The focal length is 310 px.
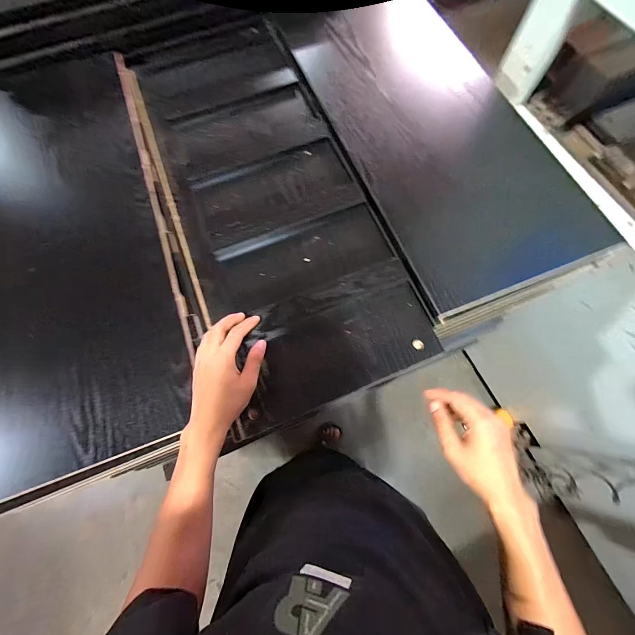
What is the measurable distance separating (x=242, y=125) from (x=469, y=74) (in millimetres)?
481

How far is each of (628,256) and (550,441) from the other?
2.508ft

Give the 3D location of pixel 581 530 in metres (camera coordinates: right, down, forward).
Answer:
(0.984, 0.797, 1.168)

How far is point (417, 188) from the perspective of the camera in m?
0.583

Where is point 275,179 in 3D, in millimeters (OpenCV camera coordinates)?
(-86, -276, 616)

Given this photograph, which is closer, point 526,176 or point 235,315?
point 235,315

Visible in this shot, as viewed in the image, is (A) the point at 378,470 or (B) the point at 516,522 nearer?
(B) the point at 516,522

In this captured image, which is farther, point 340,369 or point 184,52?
point 184,52

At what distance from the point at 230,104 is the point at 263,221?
335 millimetres

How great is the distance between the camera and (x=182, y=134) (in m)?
0.645

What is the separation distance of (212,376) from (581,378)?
1049mm

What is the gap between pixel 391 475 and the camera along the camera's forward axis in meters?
1.274

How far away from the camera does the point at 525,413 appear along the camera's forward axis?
1195mm

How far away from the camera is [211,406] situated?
380mm

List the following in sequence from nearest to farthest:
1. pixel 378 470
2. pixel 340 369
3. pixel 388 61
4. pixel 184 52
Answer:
1. pixel 340 369
2. pixel 388 61
3. pixel 184 52
4. pixel 378 470

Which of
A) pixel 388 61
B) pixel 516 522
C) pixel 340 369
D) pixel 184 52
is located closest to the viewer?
pixel 516 522

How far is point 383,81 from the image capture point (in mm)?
664

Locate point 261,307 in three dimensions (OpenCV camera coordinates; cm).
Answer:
(-9.5, -1.6, 51.3)

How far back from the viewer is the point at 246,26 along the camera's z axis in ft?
2.477

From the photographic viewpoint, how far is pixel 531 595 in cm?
32.6

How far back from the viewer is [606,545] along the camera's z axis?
1.098m

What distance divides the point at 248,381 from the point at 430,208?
44.2 cm

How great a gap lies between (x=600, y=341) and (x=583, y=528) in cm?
83.6
